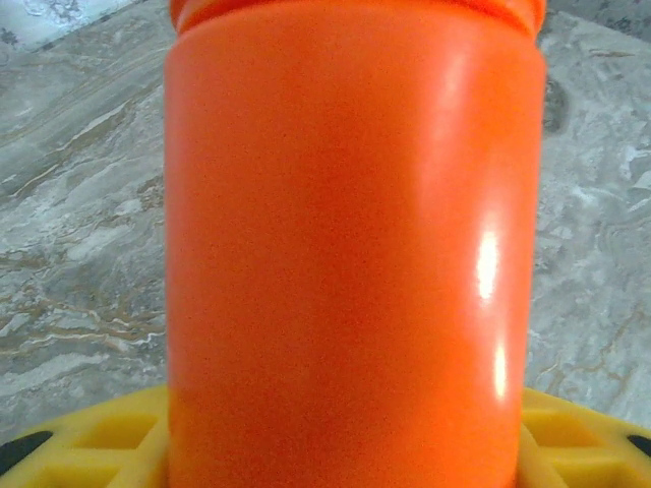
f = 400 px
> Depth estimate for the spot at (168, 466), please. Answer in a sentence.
The camera is separated from the spot at (168, 466) by 6.0 centimetres.
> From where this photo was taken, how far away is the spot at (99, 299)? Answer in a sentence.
Relative to the camera, the spot at (99, 299) sits at a depth of 23.3 centimetres.
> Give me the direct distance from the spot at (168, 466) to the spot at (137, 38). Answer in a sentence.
Measured in 3D, the distance from the spot at (168, 466) to the spot at (137, 38) is 42.0 centimetres.
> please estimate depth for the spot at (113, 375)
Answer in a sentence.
In this image, the depth of the spot at (113, 375) is roughly 21.1 centimetres.
